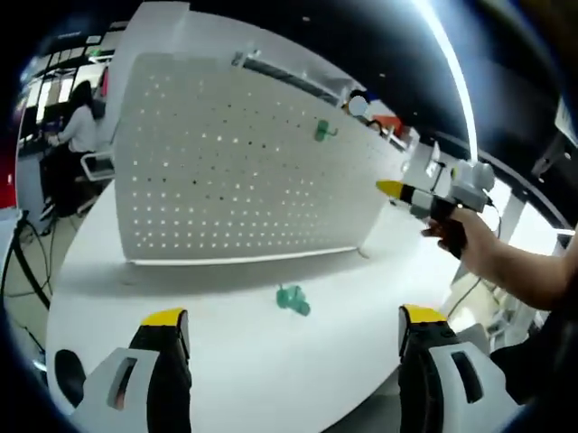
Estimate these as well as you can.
For this image, determine the depth of the point at <285, 61>.
=> 2.152 m.
Camera-to-point at <221, 86> range?
=> 0.214 m.
From the camera's point of view, which is nearer: the point at <238, 258> or the point at <143, 264>?
=> The point at <143, 264>.
How far off is the point at <401, 189> from whoever took this picture?
=> 0.257 m.
